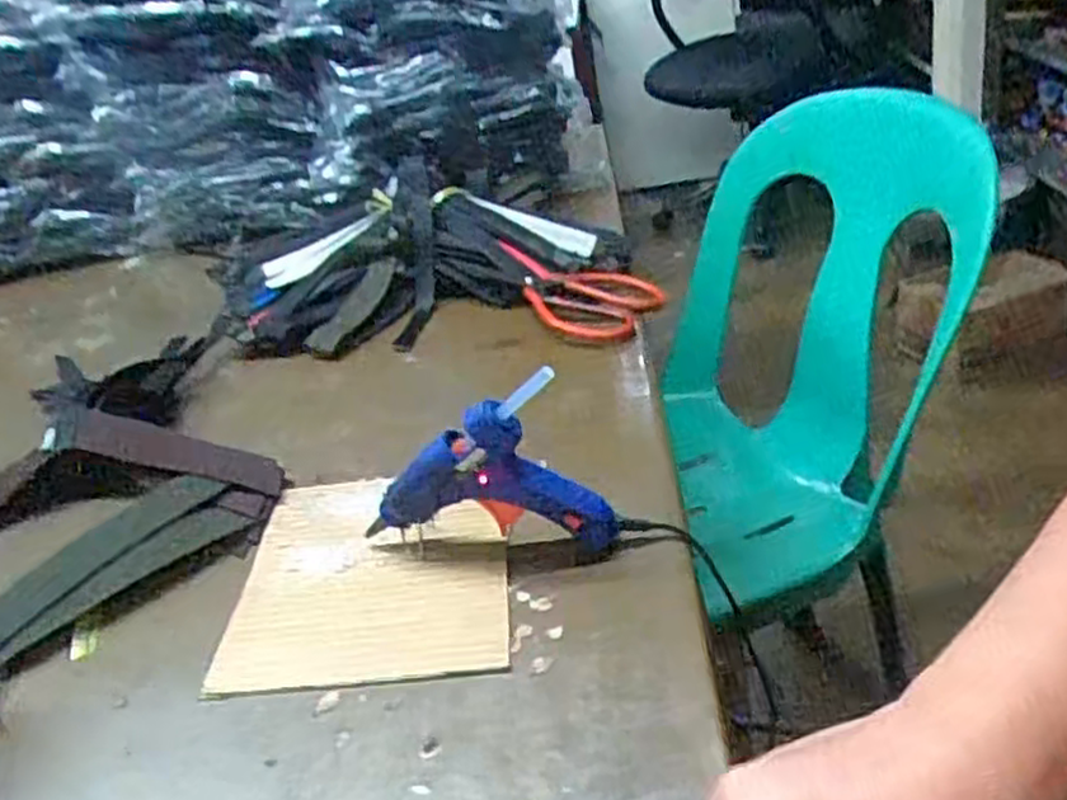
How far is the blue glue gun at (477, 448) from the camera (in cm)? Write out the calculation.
Endpoints: (368, 527), (621, 527)
Real size ≈ 13.8 cm
Size in the image = 621 - 368 = 253 px
Focal length ≈ 910 px
Depth = focal length × real size / size in the image = 910 × 13.8 / 253 = 49.6 cm
